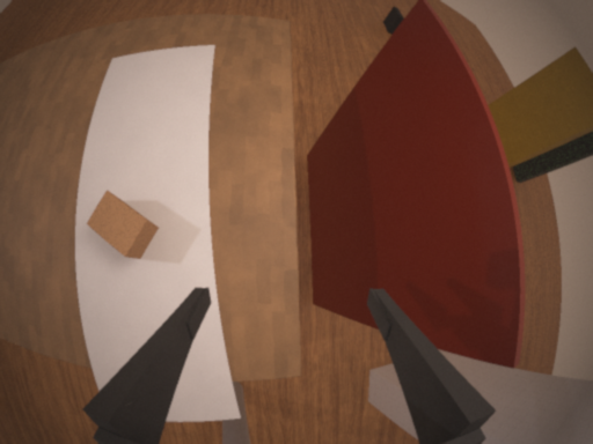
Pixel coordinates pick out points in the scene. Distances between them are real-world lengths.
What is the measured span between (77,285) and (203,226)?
228 mm

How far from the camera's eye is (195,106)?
0.350 metres

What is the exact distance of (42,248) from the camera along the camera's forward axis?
0.241 m

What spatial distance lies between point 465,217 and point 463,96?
21.2 centimetres

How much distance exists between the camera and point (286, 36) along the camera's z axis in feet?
1.415

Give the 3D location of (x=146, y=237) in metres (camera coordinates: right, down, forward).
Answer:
(-0.195, 0.020, 0.277)

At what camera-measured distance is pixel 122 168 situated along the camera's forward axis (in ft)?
0.994

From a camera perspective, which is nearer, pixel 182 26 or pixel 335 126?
pixel 182 26

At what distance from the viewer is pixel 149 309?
0.281 metres

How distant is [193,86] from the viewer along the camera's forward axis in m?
0.356

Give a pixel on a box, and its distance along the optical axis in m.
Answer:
(122,226), 0.244 m

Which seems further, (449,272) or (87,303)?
(449,272)

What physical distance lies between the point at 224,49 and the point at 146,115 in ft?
0.672

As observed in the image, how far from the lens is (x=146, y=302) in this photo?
0.281 meters

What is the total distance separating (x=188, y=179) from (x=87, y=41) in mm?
503

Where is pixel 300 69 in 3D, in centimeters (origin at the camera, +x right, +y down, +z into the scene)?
(2.6, -96.7, 135.1)

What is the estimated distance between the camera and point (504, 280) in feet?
0.842

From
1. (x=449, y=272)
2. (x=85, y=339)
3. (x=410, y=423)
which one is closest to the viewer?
(x=85, y=339)
